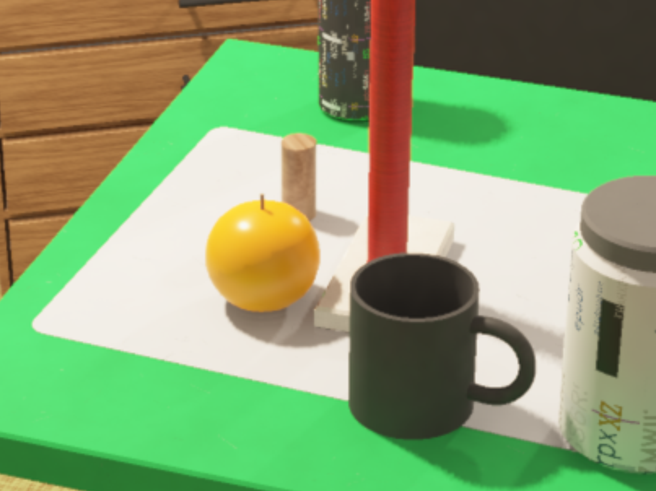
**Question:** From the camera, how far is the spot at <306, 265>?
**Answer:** Close to 119.1 cm.

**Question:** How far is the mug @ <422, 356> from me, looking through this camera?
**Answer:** 108.0 cm.

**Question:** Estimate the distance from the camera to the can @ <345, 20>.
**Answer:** Close to 138.4 cm.

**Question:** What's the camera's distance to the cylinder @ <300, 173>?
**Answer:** That's 128.8 cm.

